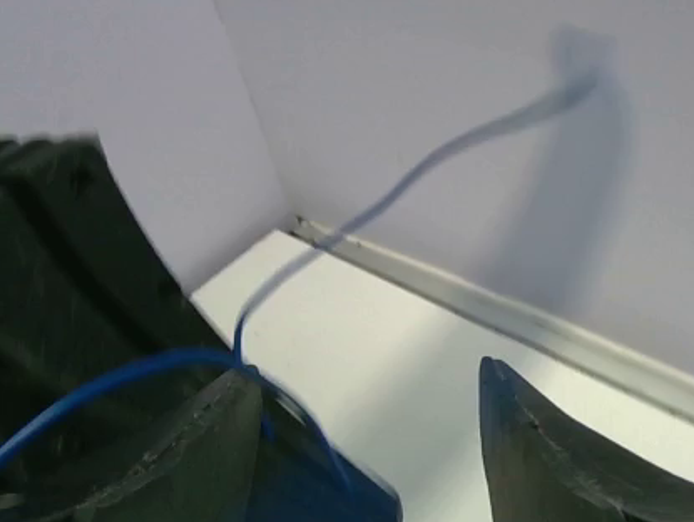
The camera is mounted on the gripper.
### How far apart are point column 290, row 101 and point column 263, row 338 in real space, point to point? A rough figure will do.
26 cm.

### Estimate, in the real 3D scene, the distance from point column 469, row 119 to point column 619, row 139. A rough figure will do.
14 cm.

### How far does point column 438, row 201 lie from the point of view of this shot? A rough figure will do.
64 cm.

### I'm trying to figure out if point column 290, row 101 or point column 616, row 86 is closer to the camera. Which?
Point column 616, row 86.

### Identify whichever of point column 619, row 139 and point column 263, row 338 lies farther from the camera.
Point column 263, row 338.

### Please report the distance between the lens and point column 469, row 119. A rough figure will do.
54 cm.

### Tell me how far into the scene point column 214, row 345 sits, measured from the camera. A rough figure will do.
16 cm.

